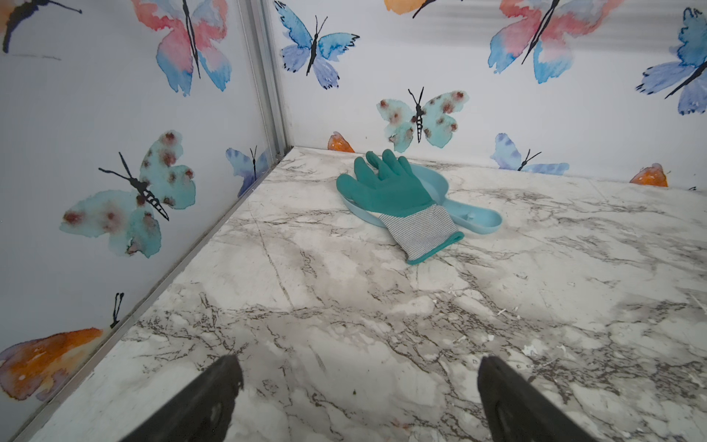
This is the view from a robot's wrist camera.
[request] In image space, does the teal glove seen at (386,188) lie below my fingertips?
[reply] no
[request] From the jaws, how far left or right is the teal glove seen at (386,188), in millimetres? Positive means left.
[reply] -40
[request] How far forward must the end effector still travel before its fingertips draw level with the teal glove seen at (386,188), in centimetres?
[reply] 24.9
